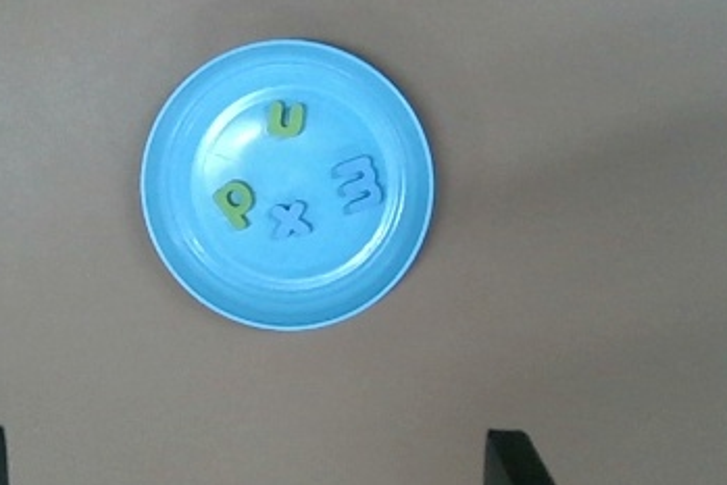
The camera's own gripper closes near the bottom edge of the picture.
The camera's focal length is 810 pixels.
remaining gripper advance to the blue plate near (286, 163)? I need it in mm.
Approx. 410 mm.
